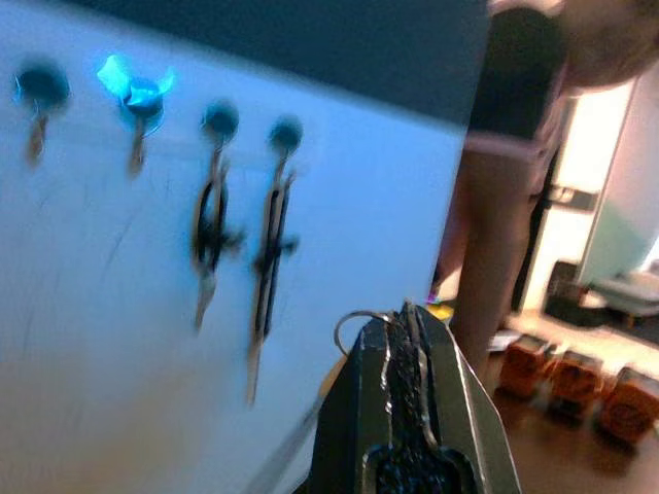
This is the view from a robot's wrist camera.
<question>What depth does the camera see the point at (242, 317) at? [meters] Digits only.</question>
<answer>0.247</answer>
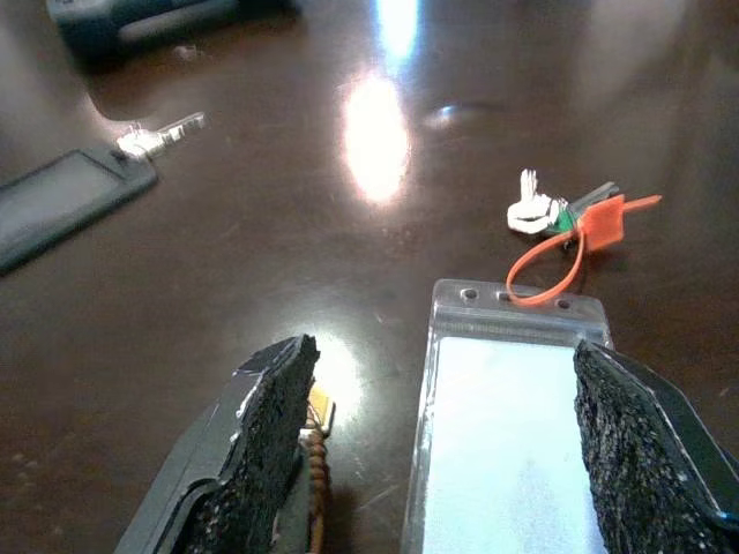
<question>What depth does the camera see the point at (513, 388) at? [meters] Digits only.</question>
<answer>0.135</answer>
